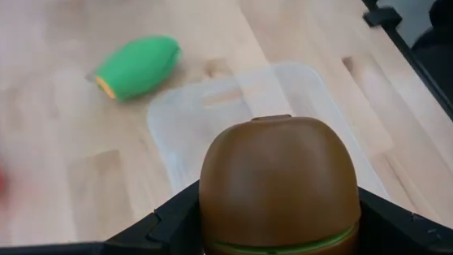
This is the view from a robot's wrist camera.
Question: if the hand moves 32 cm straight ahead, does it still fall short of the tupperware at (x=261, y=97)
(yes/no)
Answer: No

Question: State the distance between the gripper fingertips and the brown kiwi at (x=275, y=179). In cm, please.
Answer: Approximately 4.3 cm

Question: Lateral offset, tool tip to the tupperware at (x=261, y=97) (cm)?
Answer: Left 0.4 cm

